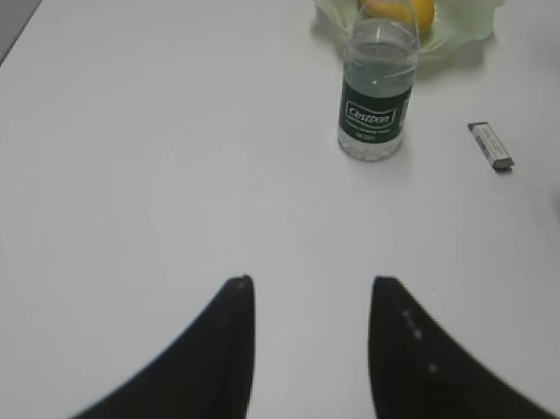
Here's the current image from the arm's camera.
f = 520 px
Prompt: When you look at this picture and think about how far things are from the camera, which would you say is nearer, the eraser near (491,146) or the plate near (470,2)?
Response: The eraser

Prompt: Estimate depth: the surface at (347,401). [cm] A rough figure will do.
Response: Approx. 34 centimeters

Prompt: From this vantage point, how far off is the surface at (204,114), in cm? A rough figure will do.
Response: Approx. 51 centimeters

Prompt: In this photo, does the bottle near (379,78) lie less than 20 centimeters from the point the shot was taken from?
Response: No

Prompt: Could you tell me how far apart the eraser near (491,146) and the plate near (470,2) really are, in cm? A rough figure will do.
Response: Approx. 21 centimeters

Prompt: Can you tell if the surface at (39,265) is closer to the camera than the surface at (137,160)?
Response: Yes

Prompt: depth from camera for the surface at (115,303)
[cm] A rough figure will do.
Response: Approx. 39 centimeters

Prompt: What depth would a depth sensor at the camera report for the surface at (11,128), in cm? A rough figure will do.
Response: Approx. 50 centimeters

